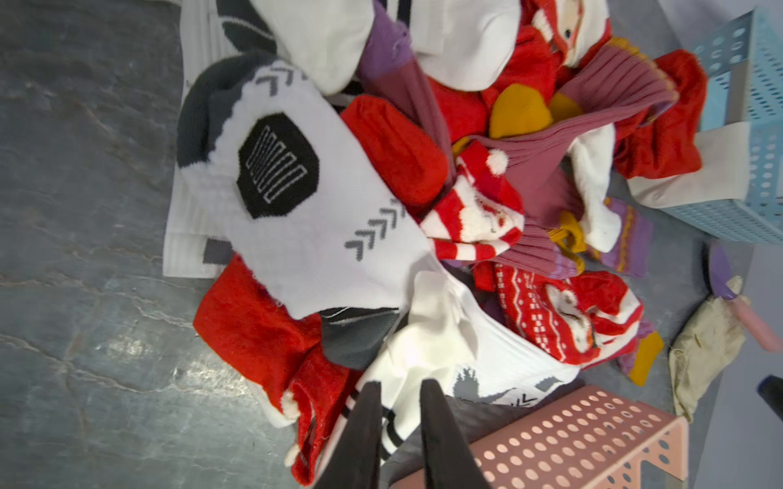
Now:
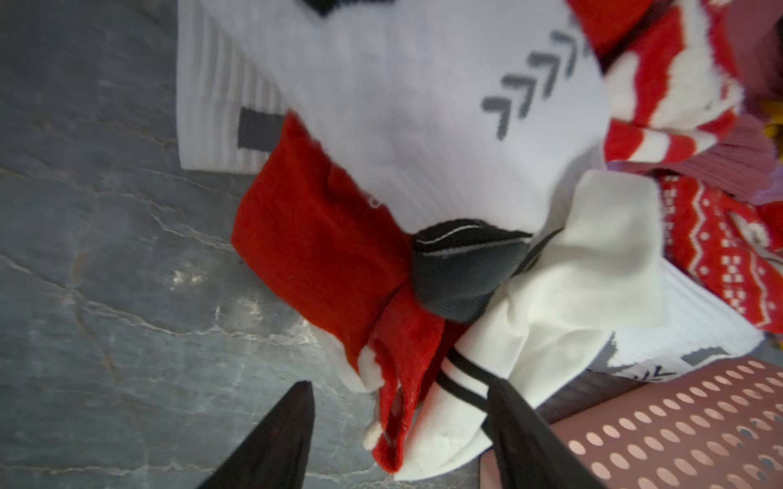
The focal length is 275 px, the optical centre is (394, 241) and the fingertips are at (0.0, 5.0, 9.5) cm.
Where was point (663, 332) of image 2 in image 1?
[502, 369]
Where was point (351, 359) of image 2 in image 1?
[275, 401]
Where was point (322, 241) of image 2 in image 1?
[256, 321]
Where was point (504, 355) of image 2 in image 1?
[390, 391]
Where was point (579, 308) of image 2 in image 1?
[430, 353]
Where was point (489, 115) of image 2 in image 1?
[350, 249]
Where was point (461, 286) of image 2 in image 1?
[353, 344]
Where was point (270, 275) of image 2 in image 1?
[217, 344]
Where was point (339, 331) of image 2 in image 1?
[266, 382]
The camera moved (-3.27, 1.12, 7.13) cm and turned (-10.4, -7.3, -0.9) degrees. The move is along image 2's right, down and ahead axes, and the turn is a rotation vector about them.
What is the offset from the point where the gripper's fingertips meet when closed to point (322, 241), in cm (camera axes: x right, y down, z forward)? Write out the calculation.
In image 1: (256, 321)
Lens distortion: small, but non-square pixels can throw off triangulation
Depth ≈ 9.5 cm
Right of the camera = (x - centre x) × depth / focal length = (322 - 394) × 9.5 / 275 = -2.5 cm
Down from the camera = (y - centre y) × depth / focal length = (241 - 241) × 9.5 / 275 = 0.0 cm
Offset = (right, down, depth) - fingertips = (-2.5, 0.0, 9.5) - (0.0, 5.0, 9.5) = (-2.5, -5.0, 0.0) cm
Between the fingers? no
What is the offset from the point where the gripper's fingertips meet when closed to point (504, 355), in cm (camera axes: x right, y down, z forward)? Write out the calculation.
In image 1: (390, 391)
Lens distortion: small
Without the rotation = (390, 391) rotated by (10.4, 7.3, 0.9) degrees = (422, 332)
Shift in x = 422 - 504 = -82 px
Pixels from centre = 422 - 394 = 28 px
Depth = (focal length × move right - pixels from centre × move ahead) / shift = (275 × (-3.27) - 28 × 7.13) / (-82) = (-899.25 - 199.64) / (-82) = -1098.89 / (-82) = 13.4 cm
Right of the camera ≈ 5.3 cm
Down from the camera ≈ 5.2 cm
Offset = (right, down, depth) - fingertips = (5.3, 5.2, 13.4) - (0.0, 5.0, 9.5) = (5.3, 0.2, 3.9) cm
Between the fingers? no
